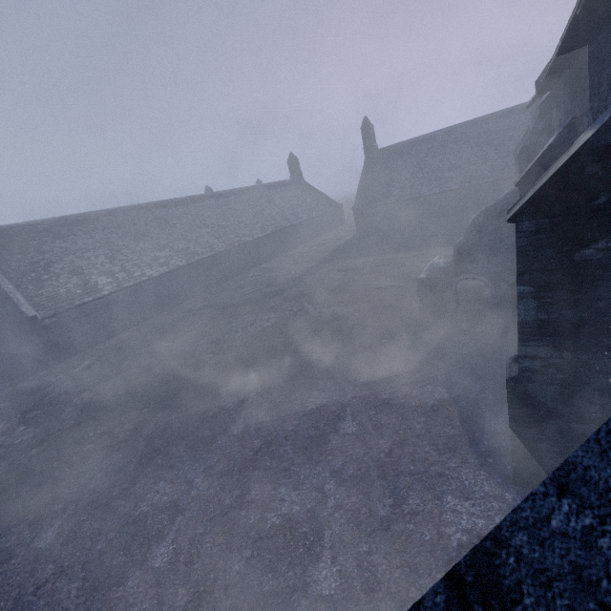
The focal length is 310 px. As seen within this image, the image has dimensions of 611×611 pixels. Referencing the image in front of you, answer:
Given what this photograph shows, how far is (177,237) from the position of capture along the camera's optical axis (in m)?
28.9

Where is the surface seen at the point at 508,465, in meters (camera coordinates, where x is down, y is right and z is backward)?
(3.10, 3.93, -5.92)

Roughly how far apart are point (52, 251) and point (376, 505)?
87.7ft

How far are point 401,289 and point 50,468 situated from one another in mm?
15738

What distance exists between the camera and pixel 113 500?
24.8 ft

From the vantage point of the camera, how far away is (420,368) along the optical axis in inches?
371

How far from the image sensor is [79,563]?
20.4 ft

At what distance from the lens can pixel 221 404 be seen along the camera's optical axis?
10312 mm

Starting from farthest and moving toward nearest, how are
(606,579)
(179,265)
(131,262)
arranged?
(179,265) > (131,262) > (606,579)

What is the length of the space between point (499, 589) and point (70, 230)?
3107 centimetres

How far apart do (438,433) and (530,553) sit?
298 inches

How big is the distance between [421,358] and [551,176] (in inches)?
284

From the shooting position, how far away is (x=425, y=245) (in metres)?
23.8

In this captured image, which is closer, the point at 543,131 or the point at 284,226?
the point at 543,131

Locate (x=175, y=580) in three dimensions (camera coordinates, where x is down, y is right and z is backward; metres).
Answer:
(4.92, -2.33, -5.45)

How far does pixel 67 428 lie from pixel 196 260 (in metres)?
18.5

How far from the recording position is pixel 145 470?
827 cm

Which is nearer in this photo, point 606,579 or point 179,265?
point 606,579

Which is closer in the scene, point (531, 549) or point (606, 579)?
point (606, 579)

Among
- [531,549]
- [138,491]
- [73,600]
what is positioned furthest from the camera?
[138,491]

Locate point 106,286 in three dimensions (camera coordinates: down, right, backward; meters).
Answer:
(-1.34, -14.29, -21.94)

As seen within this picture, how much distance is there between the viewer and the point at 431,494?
18.9 ft

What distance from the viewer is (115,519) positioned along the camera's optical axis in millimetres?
7000
